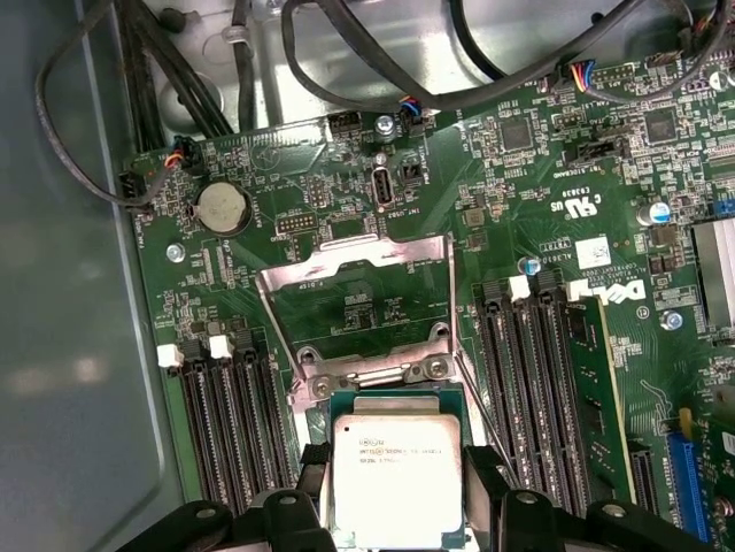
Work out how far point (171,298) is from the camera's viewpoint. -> 7.4 inches
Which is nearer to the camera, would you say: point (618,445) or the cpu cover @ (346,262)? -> Point (618,445)
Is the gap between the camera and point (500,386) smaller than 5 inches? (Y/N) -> N
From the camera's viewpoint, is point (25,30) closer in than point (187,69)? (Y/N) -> Y
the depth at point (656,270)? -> 7.2 inches
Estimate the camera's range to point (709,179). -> 7.2 inches
